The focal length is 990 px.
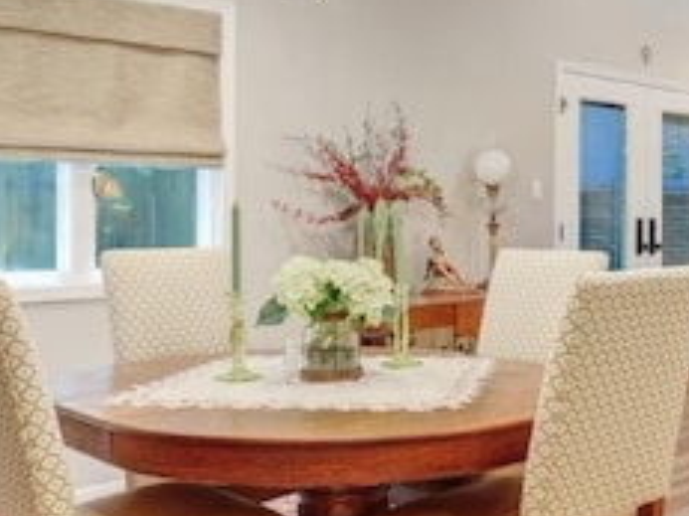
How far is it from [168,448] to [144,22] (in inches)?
102

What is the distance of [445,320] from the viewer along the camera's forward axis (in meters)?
4.64

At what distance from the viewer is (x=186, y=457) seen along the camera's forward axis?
6.76 ft

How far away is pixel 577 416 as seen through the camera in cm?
186

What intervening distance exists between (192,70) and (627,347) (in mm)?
2917

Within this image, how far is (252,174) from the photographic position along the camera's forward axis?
460 cm

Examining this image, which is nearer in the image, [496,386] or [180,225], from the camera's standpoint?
[496,386]

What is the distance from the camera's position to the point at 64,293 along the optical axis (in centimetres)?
421

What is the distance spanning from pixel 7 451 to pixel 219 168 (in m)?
2.56

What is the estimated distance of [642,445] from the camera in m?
2.02

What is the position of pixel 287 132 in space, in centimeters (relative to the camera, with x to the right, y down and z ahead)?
(-23, -58, 470)

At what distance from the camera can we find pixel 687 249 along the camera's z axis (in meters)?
6.74

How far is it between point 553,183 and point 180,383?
147 inches

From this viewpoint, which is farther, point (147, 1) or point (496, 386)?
point (147, 1)

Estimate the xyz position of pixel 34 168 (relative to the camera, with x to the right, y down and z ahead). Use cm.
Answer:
(-115, -36, 421)

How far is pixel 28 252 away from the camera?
4.23 metres

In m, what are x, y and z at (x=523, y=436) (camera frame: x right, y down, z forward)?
(0.38, 0.37, 2.05)

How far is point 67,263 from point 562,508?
2.85 meters

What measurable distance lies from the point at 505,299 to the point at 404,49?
2259mm

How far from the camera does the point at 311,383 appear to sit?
2524 millimetres
